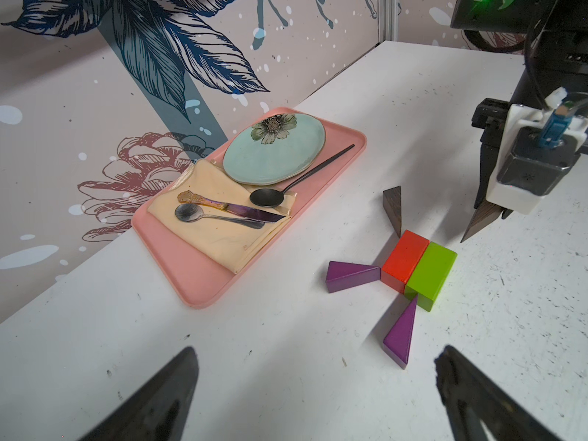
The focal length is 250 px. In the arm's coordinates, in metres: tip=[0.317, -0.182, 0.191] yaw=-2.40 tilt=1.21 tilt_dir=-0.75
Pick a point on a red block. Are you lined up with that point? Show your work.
Red block: pixel (412, 245)
Going straight down, the gripper lands at: (358, 412)
Offset right in the image ≈ 0.080 m
Offset up in the image ≈ 0.139 m
Image right, in the arm's axes = (cos(yaw), sin(yaw)) = (cos(-2.40), sin(-2.40)) = (-0.737, -0.675)
Image up, in the arm's axes = (-sin(yaw), cos(yaw)) = (0.675, -0.737)
Move = offset right × image right + offset up × image up = 0.080 × (-0.737, -0.675) + 0.139 × (0.675, -0.737) = (0.035, -0.156) m
Target = tip + move = (0.317, -0.182) + (0.035, -0.156) = (0.352, -0.338) m
Length of the move = √(0.035² + (-0.156)²) = 0.160 m
Lined up (within 0.02 m)? 0.160 ≥ 0.02, so no
